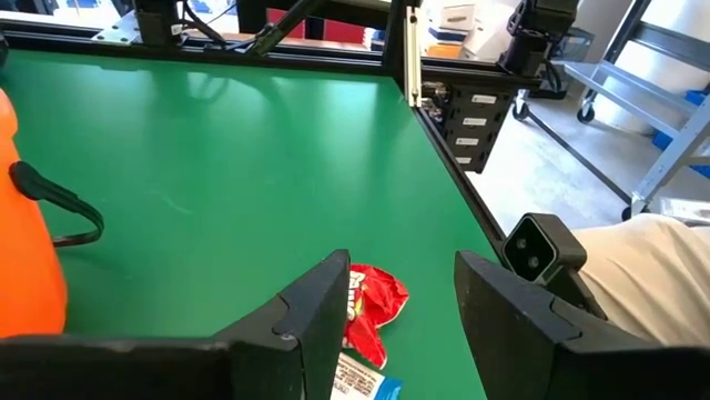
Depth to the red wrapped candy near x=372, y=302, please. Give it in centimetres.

22.0

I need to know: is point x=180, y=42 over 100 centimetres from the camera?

Nope

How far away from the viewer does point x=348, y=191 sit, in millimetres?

346

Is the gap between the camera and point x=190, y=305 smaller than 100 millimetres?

Nope

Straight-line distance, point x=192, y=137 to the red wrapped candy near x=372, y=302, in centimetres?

27.6

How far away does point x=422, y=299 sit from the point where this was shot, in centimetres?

25.9

